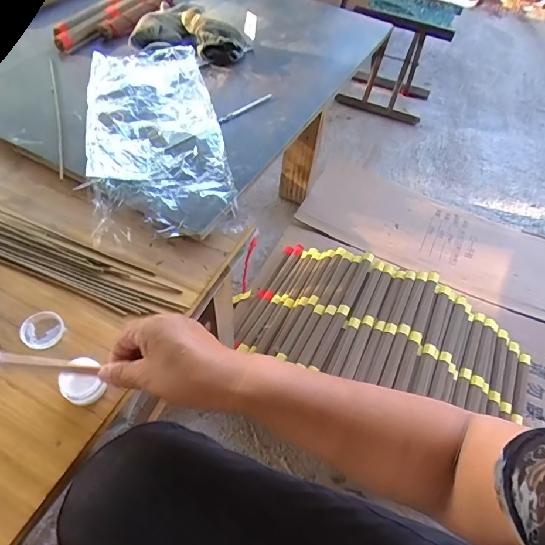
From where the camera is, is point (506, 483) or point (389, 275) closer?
point (506, 483)

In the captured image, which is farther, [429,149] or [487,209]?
[429,149]

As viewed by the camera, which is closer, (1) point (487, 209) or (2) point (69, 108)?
(2) point (69, 108)

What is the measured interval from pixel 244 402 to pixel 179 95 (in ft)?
1.59

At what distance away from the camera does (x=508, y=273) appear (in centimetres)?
103.0

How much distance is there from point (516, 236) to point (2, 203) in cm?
117.7

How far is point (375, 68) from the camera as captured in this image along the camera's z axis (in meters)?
1.50

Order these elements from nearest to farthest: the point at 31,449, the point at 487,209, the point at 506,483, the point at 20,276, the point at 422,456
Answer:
the point at 506,483
the point at 422,456
the point at 31,449
the point at 20,276
the point at 487,209

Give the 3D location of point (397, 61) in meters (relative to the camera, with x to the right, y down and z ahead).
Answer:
(0.449, -0.757, 1.462)

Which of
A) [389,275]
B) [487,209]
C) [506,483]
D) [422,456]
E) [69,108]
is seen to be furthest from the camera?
[487,209]

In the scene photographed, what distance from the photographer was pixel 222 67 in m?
0.69

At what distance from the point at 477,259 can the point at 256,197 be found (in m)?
0.61

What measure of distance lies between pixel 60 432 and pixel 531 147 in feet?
5.36

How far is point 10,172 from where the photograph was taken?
0.53 m

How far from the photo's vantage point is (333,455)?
303 mm

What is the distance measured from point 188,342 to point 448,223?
3.316 feet

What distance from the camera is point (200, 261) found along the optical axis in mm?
470

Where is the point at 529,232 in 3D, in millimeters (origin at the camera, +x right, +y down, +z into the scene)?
(717, -110, 1136)

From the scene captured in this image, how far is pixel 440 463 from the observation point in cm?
28.5

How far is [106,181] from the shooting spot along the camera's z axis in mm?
470

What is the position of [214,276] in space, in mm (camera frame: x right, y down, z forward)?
(-66, 4, 464)

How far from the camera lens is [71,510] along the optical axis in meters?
0.32

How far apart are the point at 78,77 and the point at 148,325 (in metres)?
0.54
